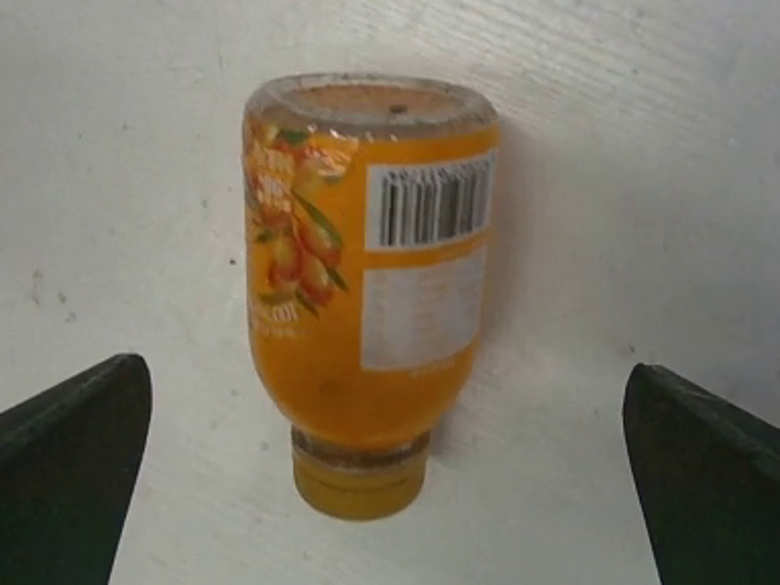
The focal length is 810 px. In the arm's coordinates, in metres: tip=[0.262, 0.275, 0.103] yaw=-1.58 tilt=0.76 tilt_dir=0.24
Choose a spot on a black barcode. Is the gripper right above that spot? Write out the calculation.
Black barcode: at (418, 204)
Spot straight below the gripper: (429, 335)
Offset right in the picture ≈ -0.001 m
Offset up in the picture ≈ 0.031 m
Picture right, in the arm's axes = (cos(yaw), sin(yaw)) = (cos(-1.58), sin(-1.58)) = (-0.009, -1.000)
Picture up, in the arm's axes = (-sin(yaw), cos(yaw)) = (1.000, -0.009)
Move = offset right × picture right + offset up × picture up = -0.001 × (-0.009, -1.000) + 0.031 × (1.000, -0.009) = (0.031, 0.001) m
New position = tip + move = (0.262, 0.275) + (0.031, 0.001) = (0.293, 0.276) m
Length of the move = √(0.031² + 0.001²) = 0.031 m
Lined up (within 0.02 m)? 0.031 ≥ 0.02, so no
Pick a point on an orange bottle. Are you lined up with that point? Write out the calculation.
Orange bottle: at (369, 170)
Spot straight below the gripper: (429, 335)
Offset right in the picture ≈ -0.010 m
Offset up in the picture ≈ 0.039 m
Picture right, in the arm's axes = (cos(yaw), sin(yaw)) = (cos(-1.58), sin(-1.58)) = (-0.009, -1.000)
Picture up, in the arm's axes = (-sin(yaw), cos(yaw)) = (1.000, -0.009)
Move = offset right × picture right + offset up × picture up = -0.010 × (-0.009, -1.000) + 0.039 × (1.000, -0.009) = (0.039, 0.010) m
New position = tip + move = (0.262, 0.275) + (0.039, 0.010) = (0.301, 0.285) m
Length of the move = √(0.039² + 0.010²) = 0.040 m
Lined up (within 0.02 m)? 0.040 ≥ 0.02, so no
